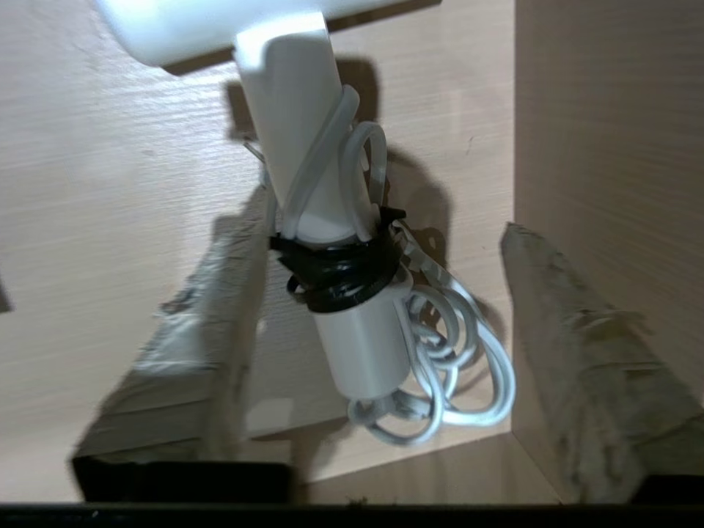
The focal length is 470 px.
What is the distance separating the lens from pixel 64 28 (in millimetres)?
187

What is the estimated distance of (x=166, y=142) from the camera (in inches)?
8.16

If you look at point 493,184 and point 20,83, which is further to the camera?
point 493,184

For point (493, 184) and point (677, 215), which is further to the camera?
point (493, 184)

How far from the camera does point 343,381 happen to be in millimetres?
194

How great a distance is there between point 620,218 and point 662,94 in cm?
4.8

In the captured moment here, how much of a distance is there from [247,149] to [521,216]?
0.142 meters

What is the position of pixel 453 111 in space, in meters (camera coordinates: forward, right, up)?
(0.230, 0.049, 0.074)

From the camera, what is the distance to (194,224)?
220 mm

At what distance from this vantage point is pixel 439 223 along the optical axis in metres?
0.248

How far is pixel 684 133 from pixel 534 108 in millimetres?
78

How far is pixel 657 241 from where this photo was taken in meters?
0.172

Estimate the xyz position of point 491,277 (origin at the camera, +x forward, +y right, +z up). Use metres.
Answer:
(0.264, 0.077, -0.007)

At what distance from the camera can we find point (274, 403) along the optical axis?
264mm

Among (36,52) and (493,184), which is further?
(493,184)

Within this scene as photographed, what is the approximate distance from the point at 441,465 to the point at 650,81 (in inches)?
8.90

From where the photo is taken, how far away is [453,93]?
8.94 inches

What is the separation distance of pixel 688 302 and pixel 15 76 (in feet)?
0.886

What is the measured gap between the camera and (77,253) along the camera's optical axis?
0.695 feet

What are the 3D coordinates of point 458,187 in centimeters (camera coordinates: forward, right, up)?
(24.4, 5.4, 3.9)

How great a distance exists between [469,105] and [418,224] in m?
0.062
